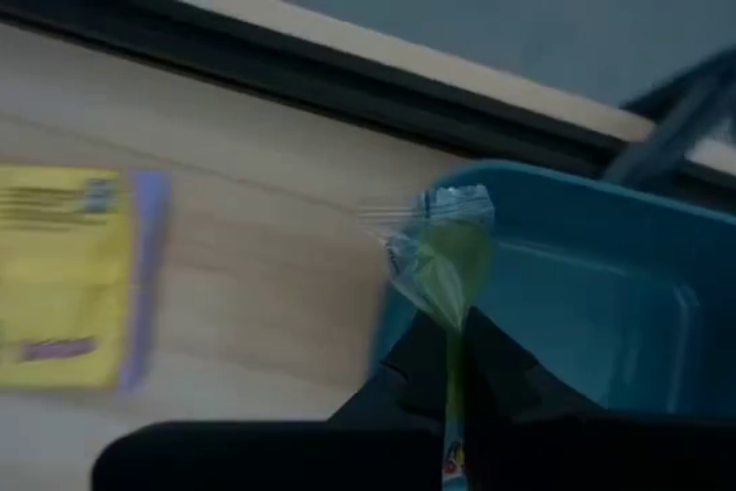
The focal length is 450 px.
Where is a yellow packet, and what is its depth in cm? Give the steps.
Location: (55, 224)
Edges: (47, 387), (59, 167)
Size in pixels = √((59 − 47)² + (387 − 167)²) = 220 px
True size ≈ 7.9 cm
Distance from the camera = focal length × true size ÷ size in pixels = 450 × 7.9 ÷ 220 = 16.2 cm
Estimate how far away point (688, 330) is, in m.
0.19
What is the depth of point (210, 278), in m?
0.17
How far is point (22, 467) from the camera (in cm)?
16.1
